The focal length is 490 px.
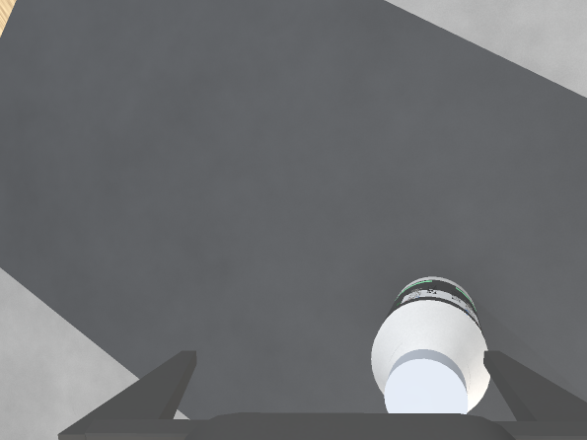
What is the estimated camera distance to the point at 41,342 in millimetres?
412

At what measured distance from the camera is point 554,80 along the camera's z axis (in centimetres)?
29.3

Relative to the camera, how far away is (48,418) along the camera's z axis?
412 mm

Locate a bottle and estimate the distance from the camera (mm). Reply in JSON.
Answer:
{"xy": [430, 350], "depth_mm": 189}

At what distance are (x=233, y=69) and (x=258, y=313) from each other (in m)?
0.178

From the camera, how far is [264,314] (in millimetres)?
351

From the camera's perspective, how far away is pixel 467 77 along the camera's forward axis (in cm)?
30.7

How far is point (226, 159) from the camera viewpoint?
35.8 cm

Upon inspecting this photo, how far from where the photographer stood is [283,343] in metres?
0.348

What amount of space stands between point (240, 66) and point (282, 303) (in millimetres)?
173

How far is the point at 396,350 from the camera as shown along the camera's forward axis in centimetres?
20.4

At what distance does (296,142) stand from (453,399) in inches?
8.34

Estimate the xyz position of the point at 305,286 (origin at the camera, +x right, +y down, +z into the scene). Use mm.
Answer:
(8, 47, 342)

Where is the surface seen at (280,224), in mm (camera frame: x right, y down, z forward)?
(-9, 3, 347)

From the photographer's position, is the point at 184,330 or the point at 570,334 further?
the point at 184,330

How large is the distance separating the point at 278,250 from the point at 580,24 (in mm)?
236
